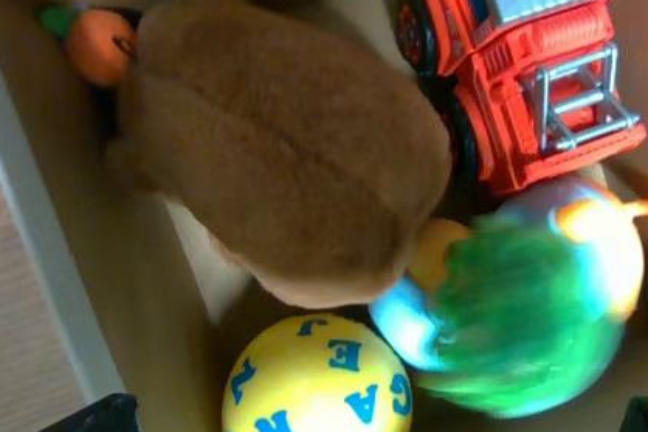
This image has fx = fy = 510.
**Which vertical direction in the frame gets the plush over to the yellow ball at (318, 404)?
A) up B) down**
B) down

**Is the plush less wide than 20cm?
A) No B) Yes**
B) Yes

